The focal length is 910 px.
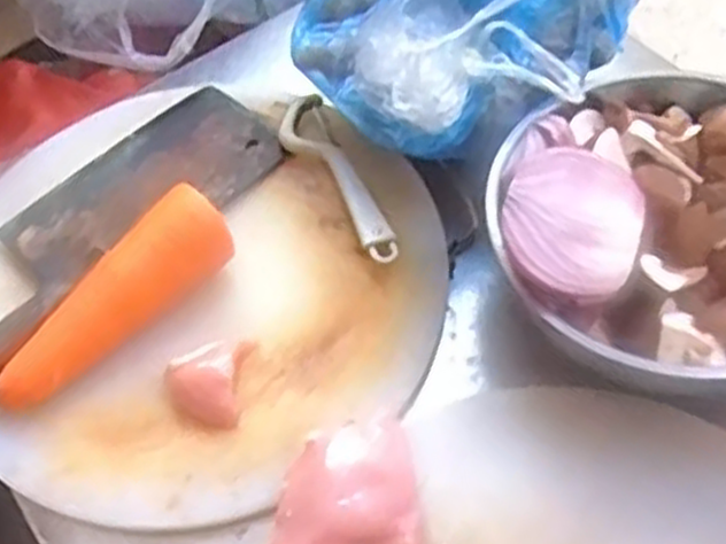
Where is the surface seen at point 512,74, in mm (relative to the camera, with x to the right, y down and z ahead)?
(96, -128, 590)

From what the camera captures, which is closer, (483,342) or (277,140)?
(483,342)

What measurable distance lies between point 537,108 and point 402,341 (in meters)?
0.183

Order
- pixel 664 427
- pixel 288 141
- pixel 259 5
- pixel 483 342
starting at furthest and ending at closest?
1. pixel 259 5
2. pixel 288 141
3. pixel 483 342
4. pixel 664 427

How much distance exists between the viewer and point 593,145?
59.8cm

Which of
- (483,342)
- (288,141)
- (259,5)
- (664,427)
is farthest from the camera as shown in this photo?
(259,5)

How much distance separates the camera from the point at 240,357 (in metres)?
0.600

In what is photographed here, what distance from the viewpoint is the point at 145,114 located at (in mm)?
738

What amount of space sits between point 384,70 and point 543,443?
10.39 inches

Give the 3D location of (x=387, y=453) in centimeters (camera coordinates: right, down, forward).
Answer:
(1.5, 11.0, 55.2)

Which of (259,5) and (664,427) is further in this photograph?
(259,5)

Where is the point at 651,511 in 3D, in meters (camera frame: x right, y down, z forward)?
(0.171, 0.142, 0.544)

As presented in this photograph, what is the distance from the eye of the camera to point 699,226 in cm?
59.8

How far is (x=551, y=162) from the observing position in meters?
0.554

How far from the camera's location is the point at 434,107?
23.08 inches

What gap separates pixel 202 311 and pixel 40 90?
2.326 ft

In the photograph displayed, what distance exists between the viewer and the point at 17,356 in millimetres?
594

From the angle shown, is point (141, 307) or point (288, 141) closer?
point (141, 307)

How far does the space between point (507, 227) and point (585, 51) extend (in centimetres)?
17.2

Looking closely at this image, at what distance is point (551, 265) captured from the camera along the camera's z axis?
0.537 metres

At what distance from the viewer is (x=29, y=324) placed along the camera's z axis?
617 millimetres

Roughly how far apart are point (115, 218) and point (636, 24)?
0.592 m

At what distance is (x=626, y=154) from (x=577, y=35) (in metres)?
0.100
